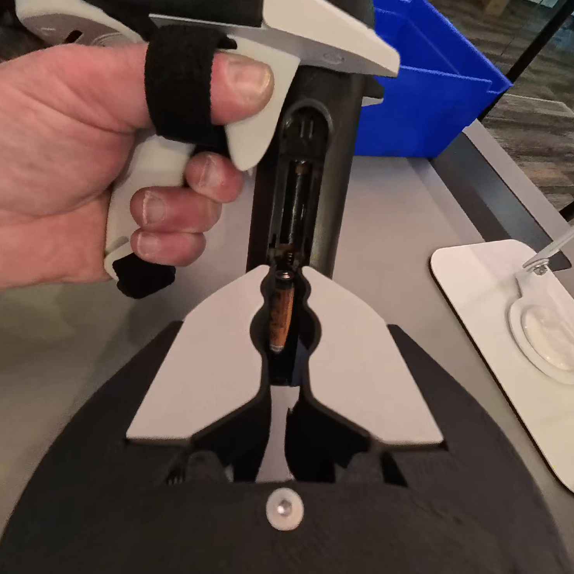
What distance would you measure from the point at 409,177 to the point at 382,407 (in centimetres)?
37.1

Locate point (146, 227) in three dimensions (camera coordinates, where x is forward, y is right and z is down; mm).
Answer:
(131, -59, -25)

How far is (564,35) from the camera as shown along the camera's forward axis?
486.7 centimetres

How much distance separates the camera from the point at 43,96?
0.319 ft

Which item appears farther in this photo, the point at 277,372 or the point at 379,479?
the point at 277,372

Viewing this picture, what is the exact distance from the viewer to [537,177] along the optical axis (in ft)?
7.305

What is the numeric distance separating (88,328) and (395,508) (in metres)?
0.200

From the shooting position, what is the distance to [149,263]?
147 millimetres

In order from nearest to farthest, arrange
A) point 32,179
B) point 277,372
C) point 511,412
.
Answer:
point 32,179 → point 277,372 → point 511,412

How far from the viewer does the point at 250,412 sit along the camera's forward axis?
6.9 centimetres

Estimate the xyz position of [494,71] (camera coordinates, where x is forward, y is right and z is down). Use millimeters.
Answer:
(346, 226, -235)

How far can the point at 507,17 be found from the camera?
14.153 feet

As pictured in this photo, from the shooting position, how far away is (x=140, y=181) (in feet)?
0.457

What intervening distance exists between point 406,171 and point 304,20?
1.036 feet

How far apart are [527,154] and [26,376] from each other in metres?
3.135

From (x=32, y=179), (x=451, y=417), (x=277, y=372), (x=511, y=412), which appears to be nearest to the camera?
(x=451, y=417)

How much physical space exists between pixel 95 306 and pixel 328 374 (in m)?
0.181

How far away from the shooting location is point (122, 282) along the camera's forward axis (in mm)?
145

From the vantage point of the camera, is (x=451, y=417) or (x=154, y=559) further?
(x=451, y=417)

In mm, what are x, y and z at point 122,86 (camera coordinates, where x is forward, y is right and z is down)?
(101, -53, -64)

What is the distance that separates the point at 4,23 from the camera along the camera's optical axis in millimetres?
128

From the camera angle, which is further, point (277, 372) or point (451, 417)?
point (277, 372)

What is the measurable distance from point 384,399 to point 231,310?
0.172 ft
